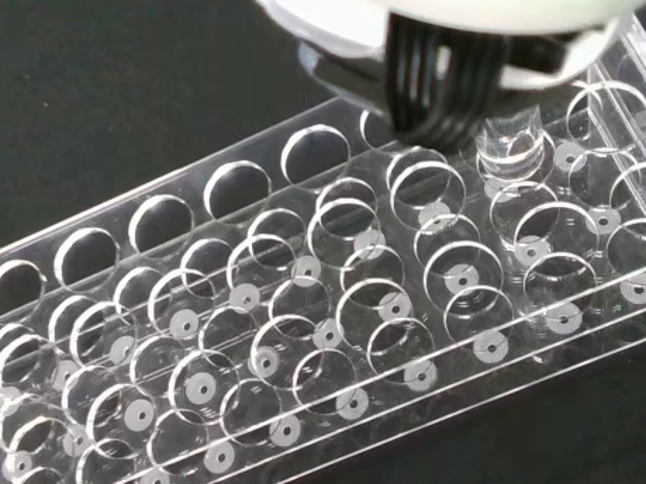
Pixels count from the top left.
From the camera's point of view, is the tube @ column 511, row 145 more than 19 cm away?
Yes.
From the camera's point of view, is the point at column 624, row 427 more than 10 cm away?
Yes.
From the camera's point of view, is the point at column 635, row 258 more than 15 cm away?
Yes.
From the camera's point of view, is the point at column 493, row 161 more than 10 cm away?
Yes.
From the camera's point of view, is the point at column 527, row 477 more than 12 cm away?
Yes.
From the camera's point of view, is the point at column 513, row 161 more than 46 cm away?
No.
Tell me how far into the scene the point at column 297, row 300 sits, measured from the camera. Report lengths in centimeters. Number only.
29.6
